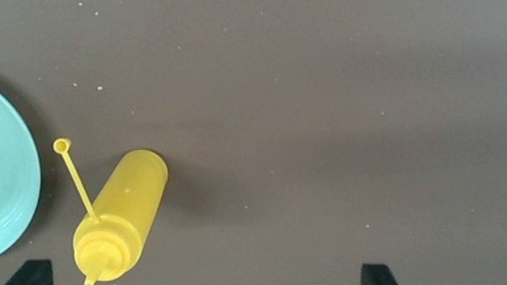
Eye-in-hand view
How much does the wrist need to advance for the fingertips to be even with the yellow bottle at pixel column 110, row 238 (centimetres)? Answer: 17.7 centimetres
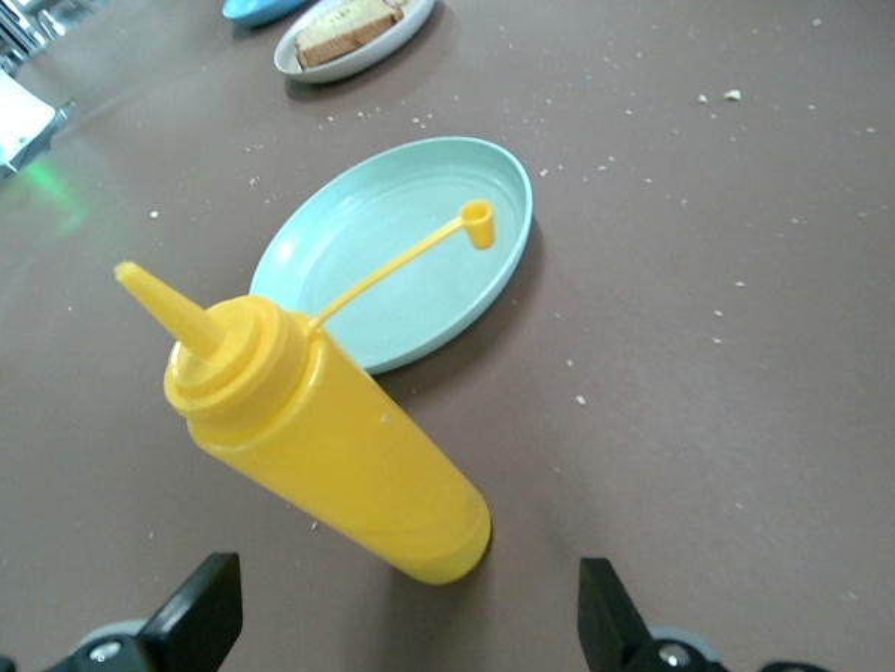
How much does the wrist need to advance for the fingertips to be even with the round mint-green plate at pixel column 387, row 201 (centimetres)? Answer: 27.6 centimetres
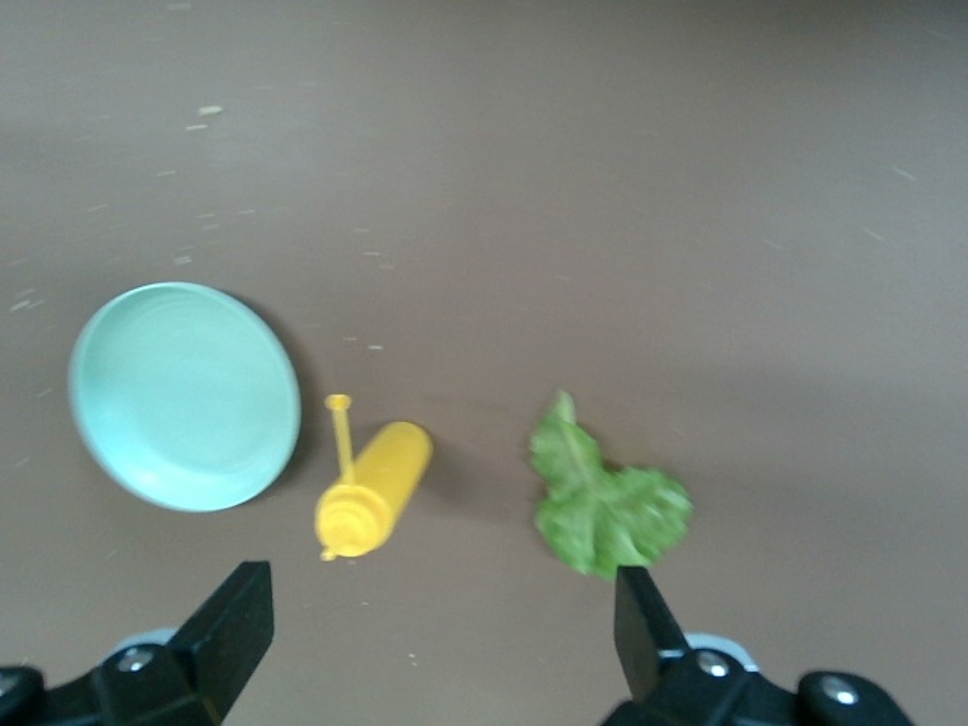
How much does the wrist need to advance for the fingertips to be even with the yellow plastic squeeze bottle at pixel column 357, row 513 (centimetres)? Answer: 18.9 centimetres
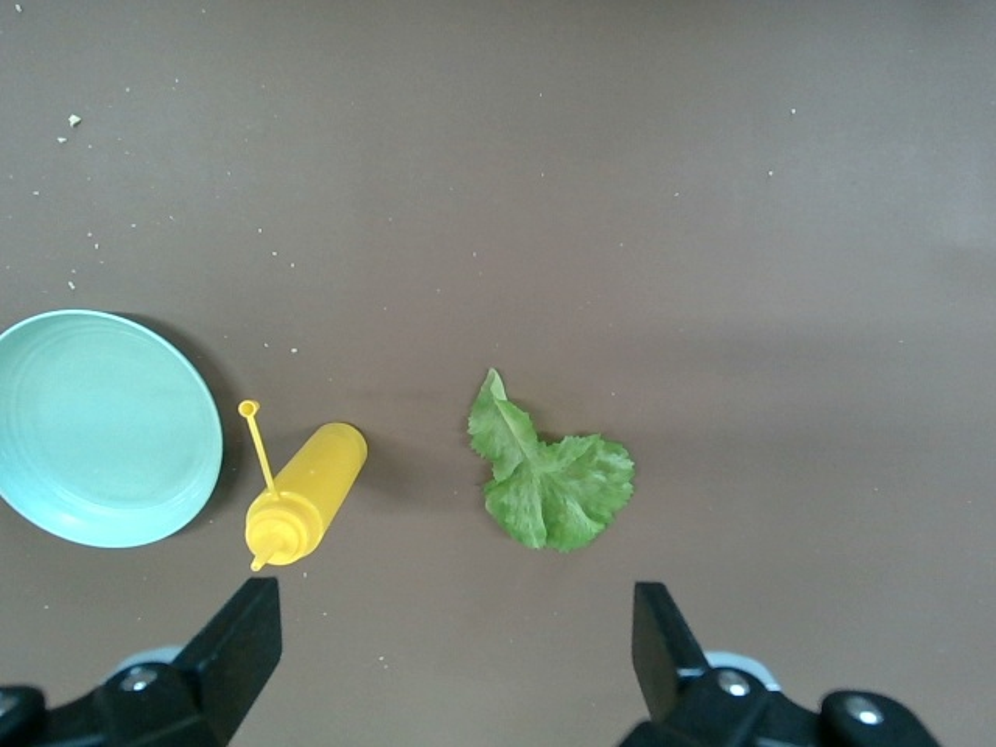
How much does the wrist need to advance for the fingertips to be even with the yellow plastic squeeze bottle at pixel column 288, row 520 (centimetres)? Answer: 18.8 centimetres
